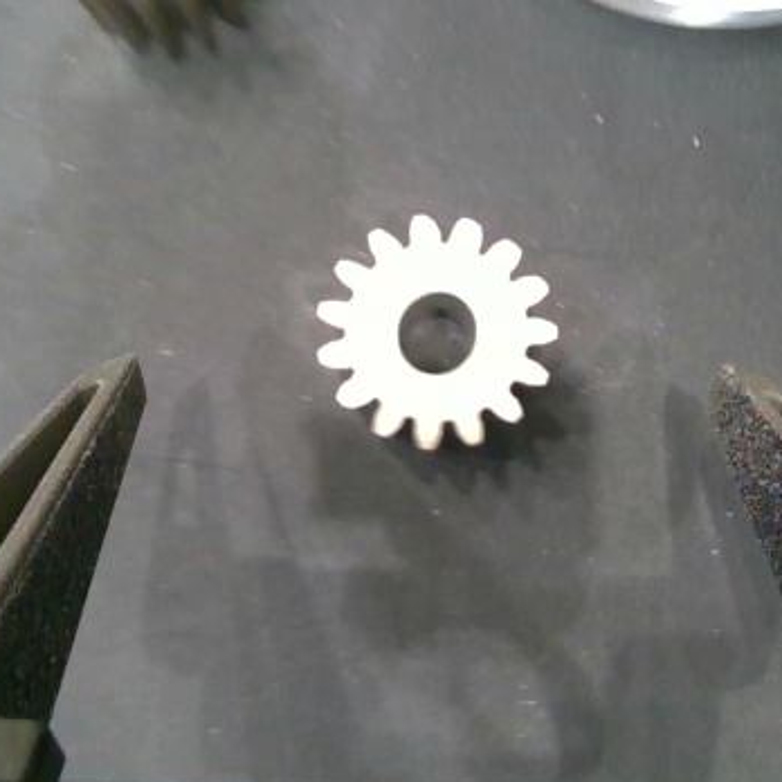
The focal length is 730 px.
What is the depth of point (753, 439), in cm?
11.1
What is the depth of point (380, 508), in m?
0.159
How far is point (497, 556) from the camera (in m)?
0.158
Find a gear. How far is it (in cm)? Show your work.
Location: (434, 268)
Opposite edges: (437, 225), (437, 446)
Size in pixels = 446 - 225 = 221 px
True size ≈ 4.1 cm
Depth = focal length * true size / size in pixels = 730 * 4.1 / 221 = 13.5 cm
